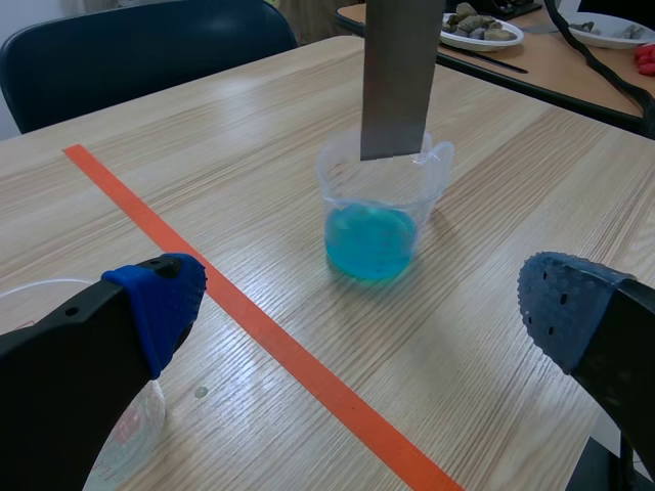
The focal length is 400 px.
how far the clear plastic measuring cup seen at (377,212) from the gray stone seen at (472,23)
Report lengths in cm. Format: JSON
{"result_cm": 59.0}
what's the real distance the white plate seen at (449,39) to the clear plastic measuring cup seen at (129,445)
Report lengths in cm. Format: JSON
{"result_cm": 73.0}
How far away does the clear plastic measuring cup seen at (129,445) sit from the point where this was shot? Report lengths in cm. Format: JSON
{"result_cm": 21.2}
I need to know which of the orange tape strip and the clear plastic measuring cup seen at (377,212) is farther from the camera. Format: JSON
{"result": "clear plastic measuring cup"}
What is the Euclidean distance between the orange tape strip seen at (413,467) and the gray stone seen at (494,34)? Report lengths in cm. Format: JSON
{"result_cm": 70.8}
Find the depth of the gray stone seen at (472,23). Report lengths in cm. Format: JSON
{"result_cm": 68.3}
